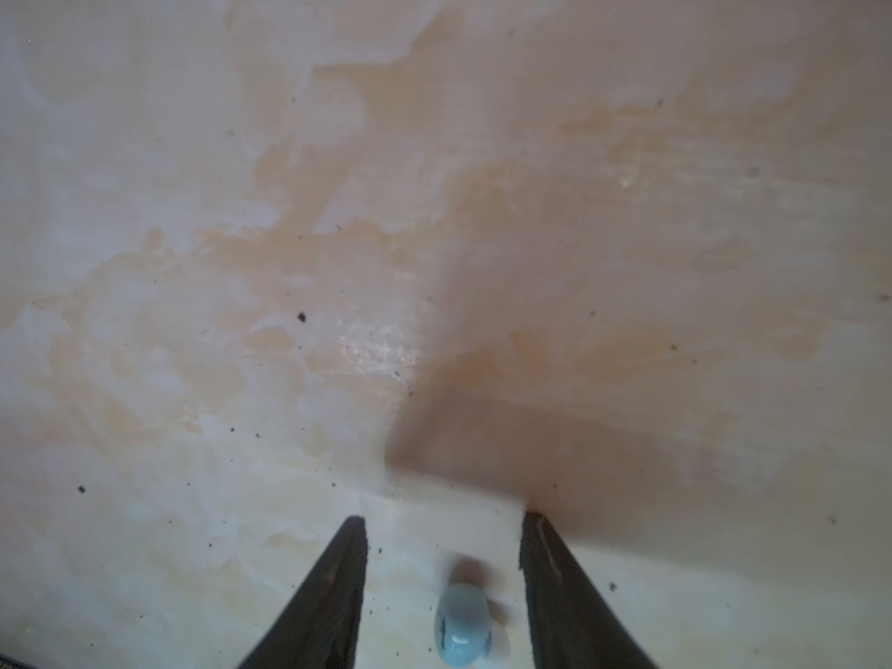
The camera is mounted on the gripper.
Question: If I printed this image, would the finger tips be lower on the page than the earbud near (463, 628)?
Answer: No.

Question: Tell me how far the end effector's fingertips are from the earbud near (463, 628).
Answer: Distance is 2.7 centimeters.

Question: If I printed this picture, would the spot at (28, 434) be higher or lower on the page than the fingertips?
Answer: The spot at (28, 434) is higher in the picture.

